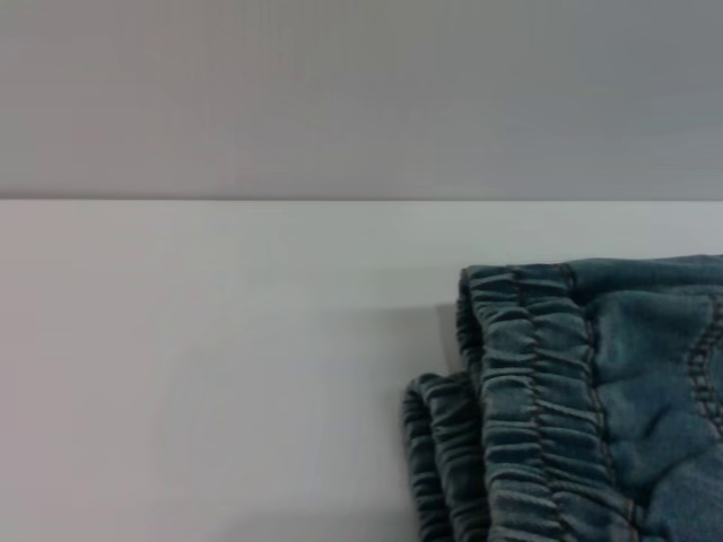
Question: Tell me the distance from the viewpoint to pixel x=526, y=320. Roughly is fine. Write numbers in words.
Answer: Nine inches.

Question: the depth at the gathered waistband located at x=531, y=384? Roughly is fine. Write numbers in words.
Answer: Nine inches.

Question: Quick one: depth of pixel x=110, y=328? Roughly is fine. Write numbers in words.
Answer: Eleven inches.

